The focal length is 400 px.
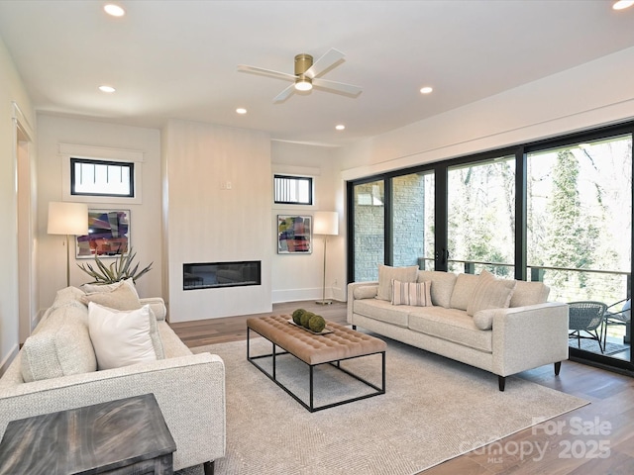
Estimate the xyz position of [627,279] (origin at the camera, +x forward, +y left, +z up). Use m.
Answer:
(3.65, -2.86, -0.39)

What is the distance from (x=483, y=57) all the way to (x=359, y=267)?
14.4ft

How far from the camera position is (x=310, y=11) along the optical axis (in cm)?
283

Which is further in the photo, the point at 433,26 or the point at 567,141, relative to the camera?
the point at 567,141

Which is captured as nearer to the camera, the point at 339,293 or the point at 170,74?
the point at 170,74

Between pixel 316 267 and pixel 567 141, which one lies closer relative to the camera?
pixel 567 141

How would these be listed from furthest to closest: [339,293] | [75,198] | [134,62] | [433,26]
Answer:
[339,293]
[75,198]
[134,62]
[433,26]

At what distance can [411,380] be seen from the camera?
3.43m

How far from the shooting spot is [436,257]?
18.3 ft

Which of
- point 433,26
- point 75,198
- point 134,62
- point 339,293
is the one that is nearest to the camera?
point 433,26

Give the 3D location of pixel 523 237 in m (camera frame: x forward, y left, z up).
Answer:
(4.47, -2.34, -0.01)

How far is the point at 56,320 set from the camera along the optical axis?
7.13ft

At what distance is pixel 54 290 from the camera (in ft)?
18.3

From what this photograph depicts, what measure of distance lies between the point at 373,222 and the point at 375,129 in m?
1.64

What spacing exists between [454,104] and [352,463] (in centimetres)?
428

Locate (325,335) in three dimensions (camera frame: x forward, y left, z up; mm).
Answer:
(3326, -71, -829)

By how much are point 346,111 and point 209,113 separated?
1840 mm

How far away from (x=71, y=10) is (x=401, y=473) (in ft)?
12.1

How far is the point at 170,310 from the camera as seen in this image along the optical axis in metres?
5.71

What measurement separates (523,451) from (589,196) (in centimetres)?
279

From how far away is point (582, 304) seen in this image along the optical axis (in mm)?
4031

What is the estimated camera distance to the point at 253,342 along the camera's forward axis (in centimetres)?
459

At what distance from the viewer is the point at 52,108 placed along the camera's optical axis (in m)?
5.11
